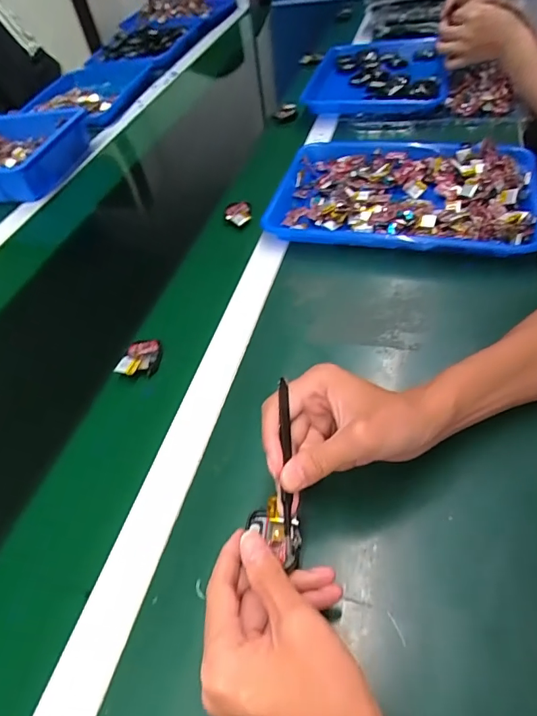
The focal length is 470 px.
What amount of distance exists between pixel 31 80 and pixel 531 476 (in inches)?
56.06

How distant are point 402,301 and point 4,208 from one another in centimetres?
69.5

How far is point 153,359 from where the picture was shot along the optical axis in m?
0.494

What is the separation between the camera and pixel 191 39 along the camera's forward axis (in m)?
1.340

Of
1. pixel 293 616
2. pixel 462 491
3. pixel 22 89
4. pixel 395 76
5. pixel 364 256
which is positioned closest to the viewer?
pixel 293 616

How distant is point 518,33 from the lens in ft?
2.391

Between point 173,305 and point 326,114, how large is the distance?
513 mm

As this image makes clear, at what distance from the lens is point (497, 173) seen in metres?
0.600

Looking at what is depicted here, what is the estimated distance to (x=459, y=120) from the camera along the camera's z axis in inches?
30.45

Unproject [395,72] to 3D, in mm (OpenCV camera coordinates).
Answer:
(244, -551, 897)

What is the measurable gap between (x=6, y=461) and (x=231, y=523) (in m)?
0.648

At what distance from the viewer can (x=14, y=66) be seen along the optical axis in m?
1.169

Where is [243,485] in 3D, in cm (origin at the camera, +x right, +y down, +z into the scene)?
(-2.1, 10.8, 39.2)

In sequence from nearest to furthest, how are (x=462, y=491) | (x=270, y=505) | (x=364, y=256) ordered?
(x=270, y=505) < (x=462, y=491) < (x=364, y=256)

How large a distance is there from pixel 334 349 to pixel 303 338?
0.035 metres

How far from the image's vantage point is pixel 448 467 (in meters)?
0.376

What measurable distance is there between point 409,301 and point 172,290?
0.281 meters

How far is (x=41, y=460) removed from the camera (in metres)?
0.869

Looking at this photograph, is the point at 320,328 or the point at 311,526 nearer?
the point at 311,526

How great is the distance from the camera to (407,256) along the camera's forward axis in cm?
56.2

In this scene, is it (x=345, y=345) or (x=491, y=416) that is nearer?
(x=491, y=416)

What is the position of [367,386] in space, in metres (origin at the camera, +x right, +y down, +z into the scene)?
(0.072, 0.021, 0.339)

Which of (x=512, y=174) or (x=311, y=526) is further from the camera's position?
(x=512, y=174)
